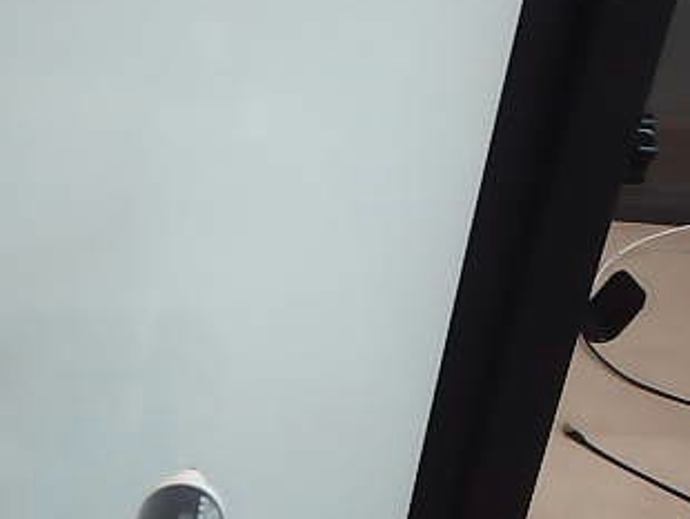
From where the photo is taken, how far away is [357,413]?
345 mm

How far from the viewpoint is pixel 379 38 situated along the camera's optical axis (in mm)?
287

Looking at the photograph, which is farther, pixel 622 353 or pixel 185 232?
pixel 622 353

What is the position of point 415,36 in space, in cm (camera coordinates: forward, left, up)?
(28.8, -1.9, 6.3)

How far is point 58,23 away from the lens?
0.273 metres

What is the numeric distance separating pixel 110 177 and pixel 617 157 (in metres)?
0.146

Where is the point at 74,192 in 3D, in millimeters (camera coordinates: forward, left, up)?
(295, 81, 20)

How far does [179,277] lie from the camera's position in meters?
0.313

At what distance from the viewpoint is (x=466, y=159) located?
12.08 inches

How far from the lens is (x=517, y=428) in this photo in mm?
336

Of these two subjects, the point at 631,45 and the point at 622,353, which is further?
the point at 622,353

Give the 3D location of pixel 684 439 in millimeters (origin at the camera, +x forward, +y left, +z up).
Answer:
(1847, -583, -312)

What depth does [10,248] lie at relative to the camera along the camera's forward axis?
301 millimetres

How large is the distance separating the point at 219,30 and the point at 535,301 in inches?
4.93

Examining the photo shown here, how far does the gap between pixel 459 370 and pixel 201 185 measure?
0.344 feet

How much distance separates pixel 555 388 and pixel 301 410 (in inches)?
3.22

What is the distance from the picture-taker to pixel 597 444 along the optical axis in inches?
70.65

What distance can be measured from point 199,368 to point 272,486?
0.181 feet

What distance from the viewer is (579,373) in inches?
78.89

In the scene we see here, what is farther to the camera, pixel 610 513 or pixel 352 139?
pixel 610 513

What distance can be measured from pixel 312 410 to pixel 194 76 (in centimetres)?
12.2
